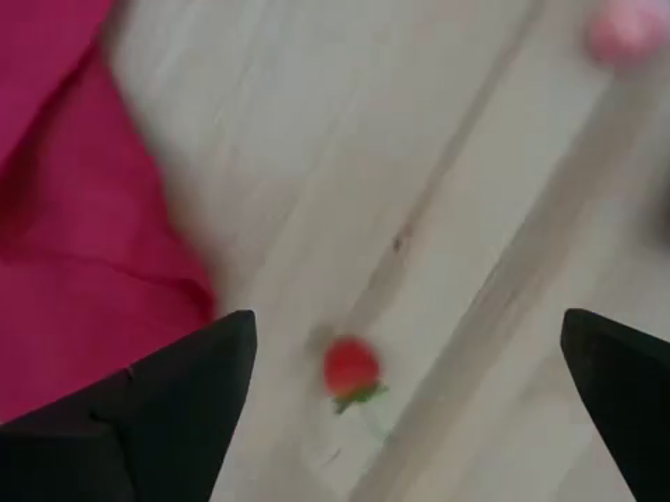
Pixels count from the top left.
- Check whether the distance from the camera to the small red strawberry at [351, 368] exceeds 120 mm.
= yes
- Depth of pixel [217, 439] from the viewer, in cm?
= 8.8
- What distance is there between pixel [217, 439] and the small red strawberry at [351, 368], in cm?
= 11.7
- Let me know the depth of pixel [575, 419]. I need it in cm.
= 21.7
